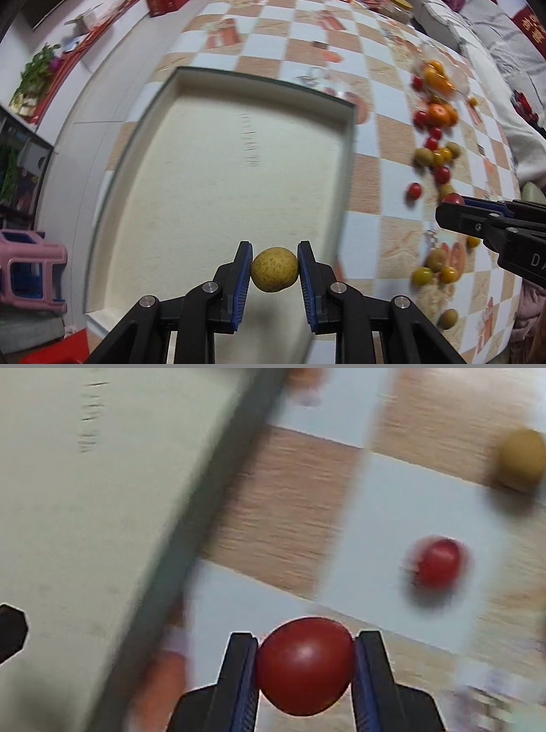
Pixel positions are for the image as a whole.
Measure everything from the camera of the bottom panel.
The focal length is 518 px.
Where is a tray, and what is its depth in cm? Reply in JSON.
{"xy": [81, 450], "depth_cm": 24.8}
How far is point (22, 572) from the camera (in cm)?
24.6
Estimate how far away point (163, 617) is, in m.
0.22
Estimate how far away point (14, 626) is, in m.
0.17
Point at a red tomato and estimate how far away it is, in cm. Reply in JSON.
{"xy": [302, 664], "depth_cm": 10.8}
